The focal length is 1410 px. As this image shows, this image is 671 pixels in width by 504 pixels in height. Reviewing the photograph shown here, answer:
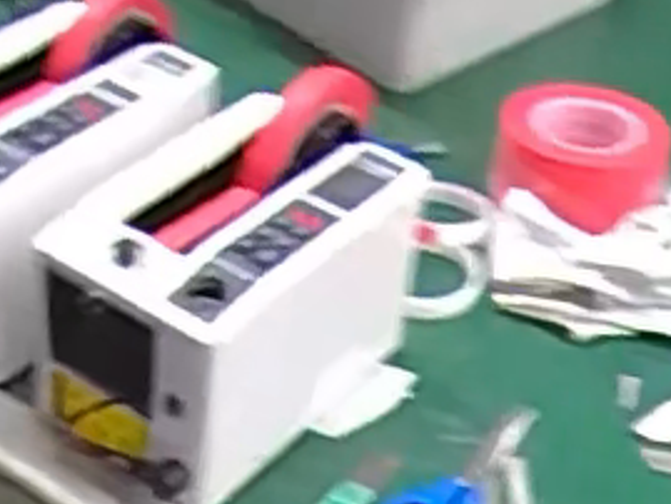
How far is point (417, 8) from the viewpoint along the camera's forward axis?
1.20 meters

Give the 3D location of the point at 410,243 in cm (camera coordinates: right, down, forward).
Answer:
(5.7, -0.7, 107.5)

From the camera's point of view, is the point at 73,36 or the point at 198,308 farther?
the point at 73,36

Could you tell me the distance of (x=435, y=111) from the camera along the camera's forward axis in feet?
4.32

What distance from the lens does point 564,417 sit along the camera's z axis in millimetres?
952

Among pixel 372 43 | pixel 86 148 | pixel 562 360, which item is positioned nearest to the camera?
pixel 86 148

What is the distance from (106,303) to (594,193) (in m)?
0.43

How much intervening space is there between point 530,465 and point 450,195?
0.859 ft

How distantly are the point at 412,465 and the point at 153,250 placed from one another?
22.6cm

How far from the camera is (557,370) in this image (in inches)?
38.82

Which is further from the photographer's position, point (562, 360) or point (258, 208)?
point (562, 360)

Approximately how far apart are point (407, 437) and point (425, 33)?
0.43 m

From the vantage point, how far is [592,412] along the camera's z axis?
951mm

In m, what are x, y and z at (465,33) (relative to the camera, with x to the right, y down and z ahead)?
(0.112, -0.188, 1.222)

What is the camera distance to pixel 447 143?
1237mm

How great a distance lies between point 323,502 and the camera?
0.86 meters

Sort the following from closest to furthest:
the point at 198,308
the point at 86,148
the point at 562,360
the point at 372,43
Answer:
1. the point at 198,308
2. the point at 86,148
3. the point at 562,360
4. the point at 372,43

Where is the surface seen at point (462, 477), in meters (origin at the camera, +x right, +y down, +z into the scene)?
(0.082, 0.145, 0.897)

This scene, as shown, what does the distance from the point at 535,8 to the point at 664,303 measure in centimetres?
32.2

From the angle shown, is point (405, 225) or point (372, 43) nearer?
point (405, 225)

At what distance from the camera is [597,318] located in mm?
1017

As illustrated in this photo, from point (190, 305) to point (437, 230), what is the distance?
342 millimetres

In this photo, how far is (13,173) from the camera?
2.854ft
